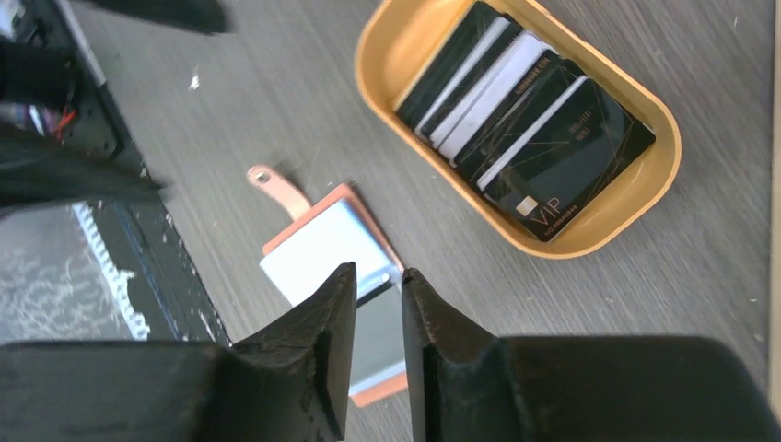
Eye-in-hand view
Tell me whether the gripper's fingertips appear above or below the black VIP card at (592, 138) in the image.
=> below
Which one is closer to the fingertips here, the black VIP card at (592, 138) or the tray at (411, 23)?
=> the black VIP card
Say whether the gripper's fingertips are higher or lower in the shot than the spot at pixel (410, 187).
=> lower
